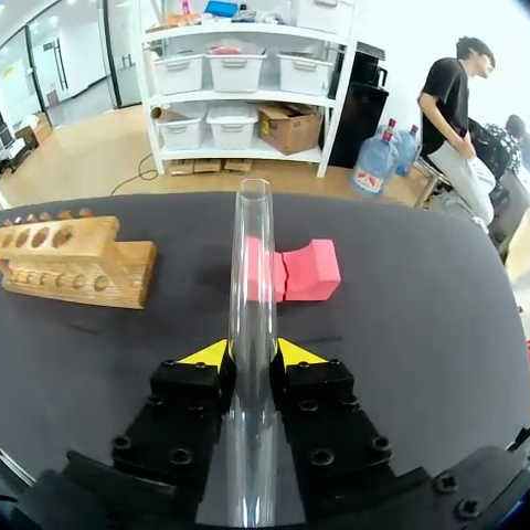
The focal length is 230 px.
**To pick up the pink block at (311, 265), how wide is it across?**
Probably around 4.4 centimeters.

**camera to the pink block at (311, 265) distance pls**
Around 18.8 centimeters.

